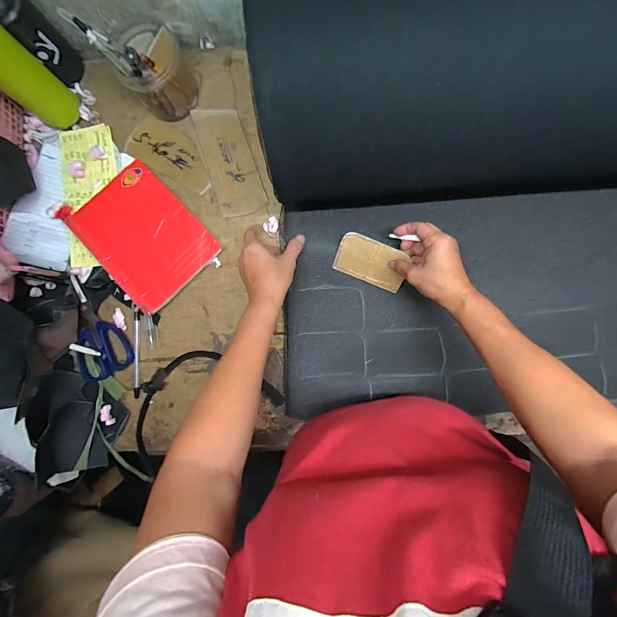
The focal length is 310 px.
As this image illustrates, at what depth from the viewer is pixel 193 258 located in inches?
18.20

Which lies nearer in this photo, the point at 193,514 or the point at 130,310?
the point at 193,514

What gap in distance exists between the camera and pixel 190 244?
462 mm

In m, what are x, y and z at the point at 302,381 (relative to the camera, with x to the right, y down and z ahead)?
(-0.009, 0.106, 0.456)

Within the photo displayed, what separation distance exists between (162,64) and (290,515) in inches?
20.75

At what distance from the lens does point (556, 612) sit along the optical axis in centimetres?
14.3

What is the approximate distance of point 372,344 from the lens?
0.456 meters

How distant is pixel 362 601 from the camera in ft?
0.555

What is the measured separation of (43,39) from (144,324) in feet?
1.342

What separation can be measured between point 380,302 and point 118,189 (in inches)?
16.89

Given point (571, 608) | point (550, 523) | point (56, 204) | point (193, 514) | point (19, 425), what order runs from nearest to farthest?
point (571, 608), point (550, 523), point (193, 514), point (19, 425), point (56, 204)

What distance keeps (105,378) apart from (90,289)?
0.453ft

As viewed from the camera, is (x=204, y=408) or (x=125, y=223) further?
(x=125, y=223)

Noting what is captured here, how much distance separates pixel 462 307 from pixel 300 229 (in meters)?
0.239

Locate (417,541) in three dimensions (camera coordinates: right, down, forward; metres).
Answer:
(0.066, 0.141, 0.191)

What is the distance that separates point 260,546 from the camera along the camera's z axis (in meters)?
0.205

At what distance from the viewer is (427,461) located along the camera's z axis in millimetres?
270

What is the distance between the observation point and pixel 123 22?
0.452 meters

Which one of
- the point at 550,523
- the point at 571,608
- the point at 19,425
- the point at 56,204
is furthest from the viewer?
the point at 56,204

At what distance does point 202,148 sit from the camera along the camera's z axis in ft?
1.574

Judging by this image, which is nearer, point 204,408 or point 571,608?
point 571,608

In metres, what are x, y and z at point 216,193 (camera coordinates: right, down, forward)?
(-0.140, -0.176, 0.479)

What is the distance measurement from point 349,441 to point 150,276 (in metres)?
0.358
